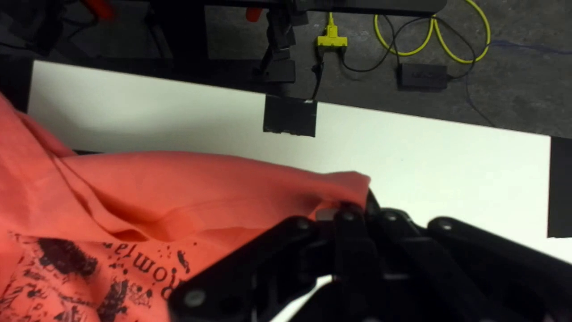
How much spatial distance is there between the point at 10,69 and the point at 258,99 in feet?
0.645

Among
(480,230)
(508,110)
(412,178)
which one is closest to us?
(480,230)

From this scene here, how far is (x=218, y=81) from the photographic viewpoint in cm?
103.7

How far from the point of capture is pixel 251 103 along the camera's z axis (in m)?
0.297

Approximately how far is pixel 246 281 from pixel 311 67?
1106mm

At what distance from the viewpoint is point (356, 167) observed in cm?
31.8

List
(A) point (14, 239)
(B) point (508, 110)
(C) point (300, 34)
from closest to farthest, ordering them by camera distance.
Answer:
(A) point (14, 239), (C) point (300, 34), (B) point (508, 110)

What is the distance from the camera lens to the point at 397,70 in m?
1.195

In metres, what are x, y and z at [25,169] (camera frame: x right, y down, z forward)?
(-0.183, 0.005, 0.229)

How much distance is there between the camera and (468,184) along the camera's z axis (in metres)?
0.344

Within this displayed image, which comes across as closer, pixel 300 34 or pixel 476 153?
pixel 476 153

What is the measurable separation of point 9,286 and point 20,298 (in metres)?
0.012

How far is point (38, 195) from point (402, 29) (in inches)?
48.99

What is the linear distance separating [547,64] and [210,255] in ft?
5.254

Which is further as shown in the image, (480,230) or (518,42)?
(518,42)

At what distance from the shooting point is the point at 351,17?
3.830ft

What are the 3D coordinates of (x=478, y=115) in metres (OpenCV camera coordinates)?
(0.738, -0.182, 1.267)

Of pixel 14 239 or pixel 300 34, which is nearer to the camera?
pixel 14 239

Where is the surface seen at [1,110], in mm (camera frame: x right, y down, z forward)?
(-196, -36, 225)

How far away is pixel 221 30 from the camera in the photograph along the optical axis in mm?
1069

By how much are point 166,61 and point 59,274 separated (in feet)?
2.885

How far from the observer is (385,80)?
1187 mm

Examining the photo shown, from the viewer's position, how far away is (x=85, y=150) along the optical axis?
26.8 cm
